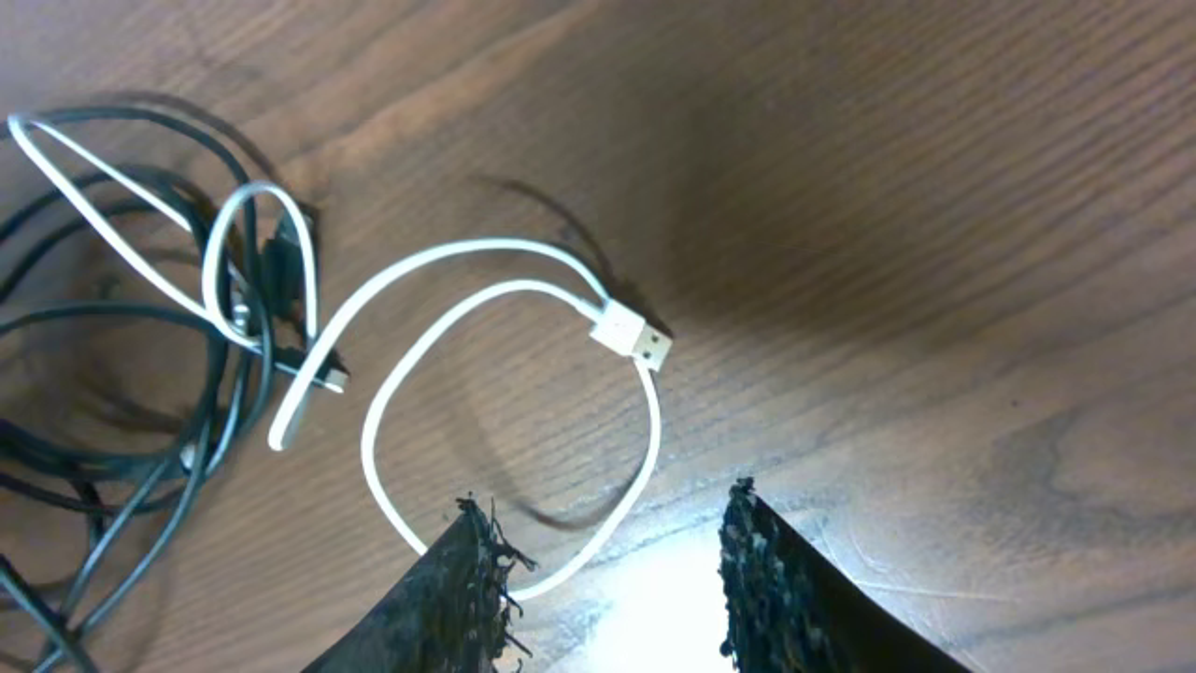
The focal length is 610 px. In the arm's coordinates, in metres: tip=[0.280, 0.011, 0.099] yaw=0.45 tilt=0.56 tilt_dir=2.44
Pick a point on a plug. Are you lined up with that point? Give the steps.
Plug: pixel (625, 333)
Spot straight below the gripper: (674, 463)
Gap right in the image ≈ -0.017 m
Gap up in the image ≈ 0.044 m
Image right, in the arm's axes = (cos(yaw), sin(yaw)) = (cos(0.45), sin(0.45)) = (0.900, 0.435)
Image up, in the arm's axes = (-sin(yaw), cos(yaw)) = (-0.435, 0.900)
Move = gap right × image right + gap up × image up = -0.017 × (0.900, 0.435) + 0.044 × (-0.435, 0.900) = (-0.034, 0.032) m
New position = tip + move = (0.280, 0.011) + (-0.034, 0.032) = (0.246, 0.043) m
Length of the move = √((-0.034)² + 0.032²) = 0.047 m
Lined up (within 0.02 m)? 0.047 ≥ 0.02, so no
